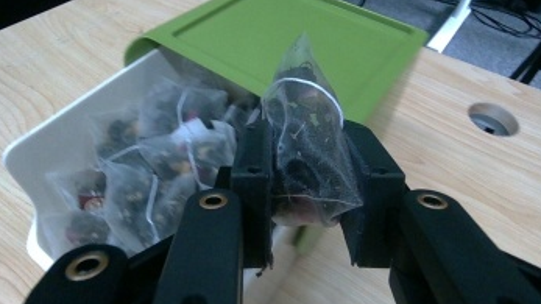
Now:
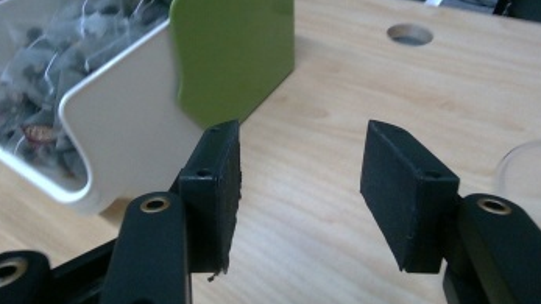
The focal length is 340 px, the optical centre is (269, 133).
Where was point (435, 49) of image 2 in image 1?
[524, 143]
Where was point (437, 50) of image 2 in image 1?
[526, 145]
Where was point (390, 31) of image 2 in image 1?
[471, 111]
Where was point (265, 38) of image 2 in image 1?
hidden
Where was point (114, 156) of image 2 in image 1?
out of view
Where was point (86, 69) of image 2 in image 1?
hidden
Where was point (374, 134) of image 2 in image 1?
on the gripper
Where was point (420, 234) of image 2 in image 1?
on the gripper
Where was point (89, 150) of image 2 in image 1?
out of view
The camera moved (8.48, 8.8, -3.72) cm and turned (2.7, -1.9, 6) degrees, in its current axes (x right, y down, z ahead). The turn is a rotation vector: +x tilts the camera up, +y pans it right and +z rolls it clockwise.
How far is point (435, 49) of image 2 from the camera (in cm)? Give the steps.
Same point in image 1: (524, 143)
Lens distortion: small
Without the rotation = (524, 143) rotated by (-2.7, 1.9, -6) degrees = (543, 131)
Shift in x = 543 - 435 = 108 px
Pixels from centre = 543 - 269 = 274 px
Depth = (focal length · move right - pixels from centre · move ahead) / shift = (340 · 8.48 - 274 · (-3.72)) / 108 = (2883.2 - (-1019.28)) / 108 = 3902.48 / 108 = 36.1 cm
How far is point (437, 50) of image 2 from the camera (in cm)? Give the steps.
Same point in image 1: (526, 145)
Lens distortion: small
Without the rotation = (526, 145) rotated by (-2.7, 1.9, -6) degrees = (545, 133)
Shift in x = 545 - 437 = 108 px
Pixels from centre = 545 - 269 = 276 px
Depth = (focal length · move right - pixels from centre · move ahead) / shift = (340 · 8.48 - 276 · (-3.72)) / 108 = (2883.2 - (-1026.72)) / 108 = 3909.92 / 108 = 36.2 cm
